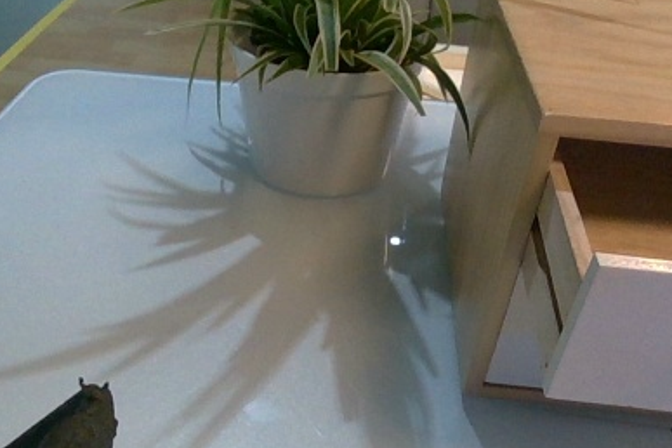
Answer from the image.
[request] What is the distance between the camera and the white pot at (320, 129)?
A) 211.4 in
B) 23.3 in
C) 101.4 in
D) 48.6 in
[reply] B
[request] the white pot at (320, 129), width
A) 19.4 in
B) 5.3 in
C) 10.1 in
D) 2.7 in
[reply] B
